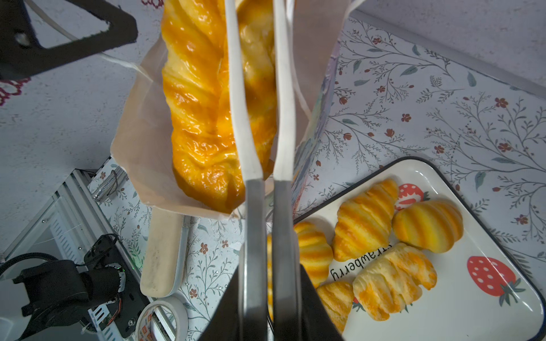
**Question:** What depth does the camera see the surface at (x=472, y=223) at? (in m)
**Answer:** Around 0.285 meters.

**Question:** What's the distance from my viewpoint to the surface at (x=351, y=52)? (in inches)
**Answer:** Its depth is about 16.3 inches.

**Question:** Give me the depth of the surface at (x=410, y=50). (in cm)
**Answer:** 38.6 centimeters, roughly.

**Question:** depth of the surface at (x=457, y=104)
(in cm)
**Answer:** I'd estimate 34.2 centimeters.

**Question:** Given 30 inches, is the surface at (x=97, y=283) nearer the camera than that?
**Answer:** Yes

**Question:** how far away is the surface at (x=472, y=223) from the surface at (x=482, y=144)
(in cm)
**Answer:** Straight line: 13.0 centimeters.

